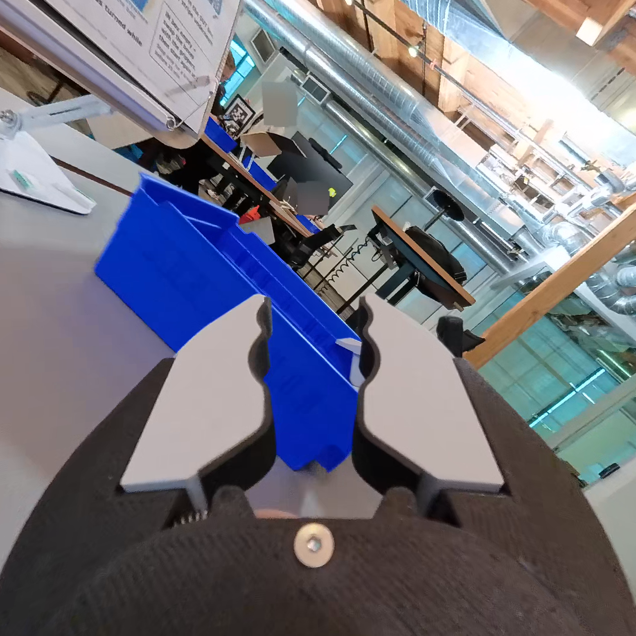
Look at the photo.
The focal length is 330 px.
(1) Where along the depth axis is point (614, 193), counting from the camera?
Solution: Roughly 2.5 m.
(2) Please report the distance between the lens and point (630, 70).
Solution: Roughly 2.5 m.
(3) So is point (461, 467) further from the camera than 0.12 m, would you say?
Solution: No.
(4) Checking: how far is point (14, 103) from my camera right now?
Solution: Roughly 0.5 m.
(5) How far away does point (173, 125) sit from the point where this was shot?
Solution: Roughly 0.3 m.
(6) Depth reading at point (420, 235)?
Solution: Roughly 1.8 m.
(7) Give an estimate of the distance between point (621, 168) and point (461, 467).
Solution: Roughly 3.3 m.
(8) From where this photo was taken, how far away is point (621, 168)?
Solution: Roughly 2.3 m.
